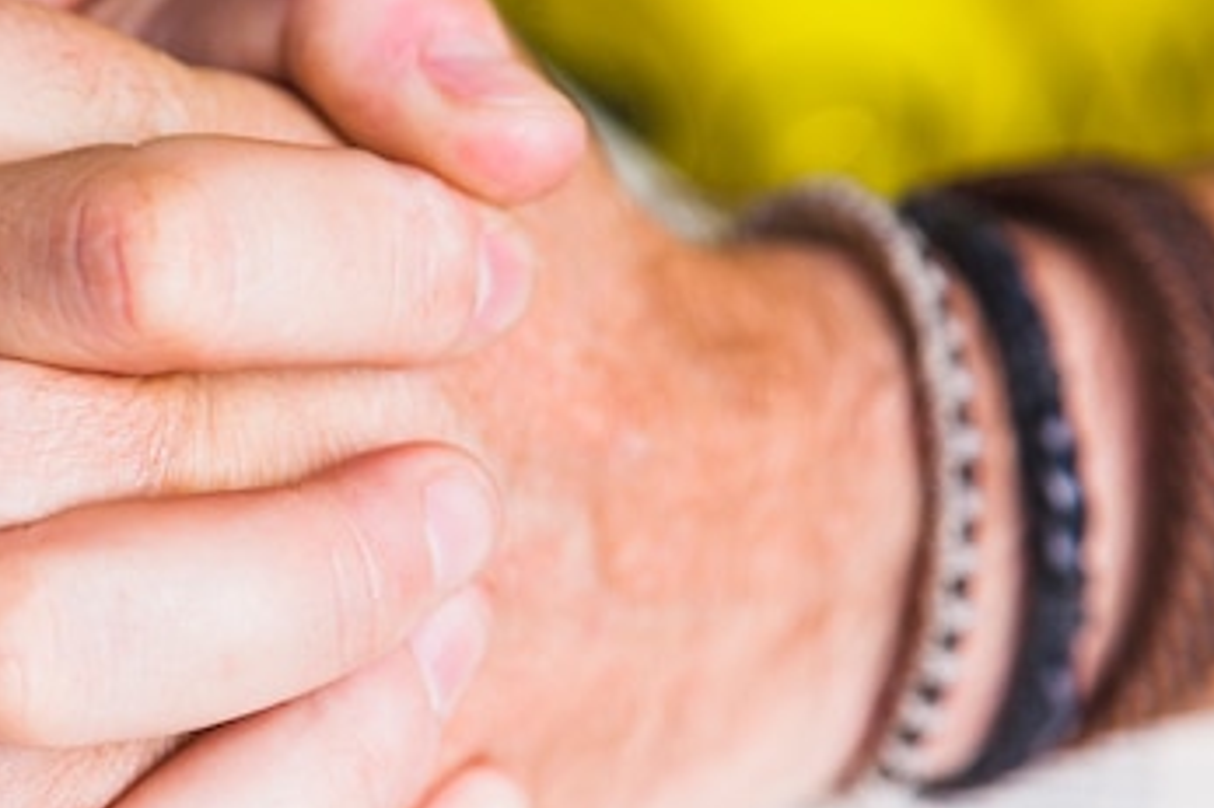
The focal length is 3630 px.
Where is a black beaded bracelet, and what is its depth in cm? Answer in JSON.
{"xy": [1044, 494], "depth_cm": 37.8}
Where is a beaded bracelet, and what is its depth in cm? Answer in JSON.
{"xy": [939, 445], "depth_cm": 38.1}
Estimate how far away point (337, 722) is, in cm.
34.0
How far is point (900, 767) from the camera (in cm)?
38.5
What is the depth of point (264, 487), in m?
0.337
